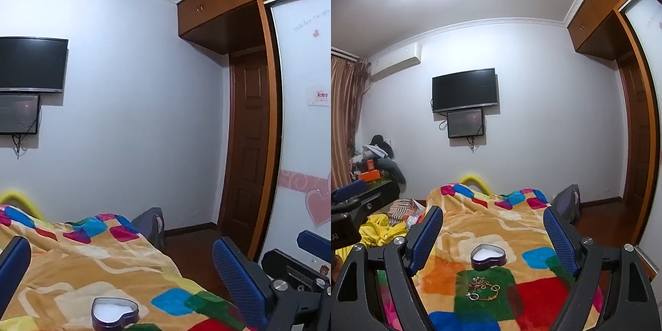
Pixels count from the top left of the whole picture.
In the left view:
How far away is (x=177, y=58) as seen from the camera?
1.949 m

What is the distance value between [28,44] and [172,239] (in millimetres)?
2168

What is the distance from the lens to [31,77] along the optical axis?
3.987 ft

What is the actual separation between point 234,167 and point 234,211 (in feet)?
1.500

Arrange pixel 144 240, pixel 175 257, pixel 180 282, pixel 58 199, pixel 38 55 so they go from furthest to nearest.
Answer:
pixel 175 257 > pixel 58 199 > pixel 38 55 > pixel 144 240 > pixel 180 282

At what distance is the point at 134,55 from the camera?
1.703 meters

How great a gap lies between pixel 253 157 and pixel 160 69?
1.206 meters

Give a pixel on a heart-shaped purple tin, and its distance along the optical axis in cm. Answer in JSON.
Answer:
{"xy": [114, 315], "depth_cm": 35.7}

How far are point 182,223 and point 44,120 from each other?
1.670 metres

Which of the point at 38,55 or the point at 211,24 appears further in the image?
the point at 211,24

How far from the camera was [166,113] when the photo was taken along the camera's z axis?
1945 millimetres

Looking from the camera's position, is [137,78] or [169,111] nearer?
[137,78]

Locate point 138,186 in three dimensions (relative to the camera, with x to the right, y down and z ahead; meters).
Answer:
(-0.236, 0.188, 1.883)

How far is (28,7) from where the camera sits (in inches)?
44.73

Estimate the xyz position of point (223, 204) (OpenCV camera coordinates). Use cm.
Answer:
(66.1, 42.9, 237.6)

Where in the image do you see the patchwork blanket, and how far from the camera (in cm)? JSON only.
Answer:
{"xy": [67, 267], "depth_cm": 48.4}

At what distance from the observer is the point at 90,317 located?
1.163 ft

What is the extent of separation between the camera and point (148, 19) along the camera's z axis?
67.97 inches

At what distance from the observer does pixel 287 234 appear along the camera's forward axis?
1113 mm
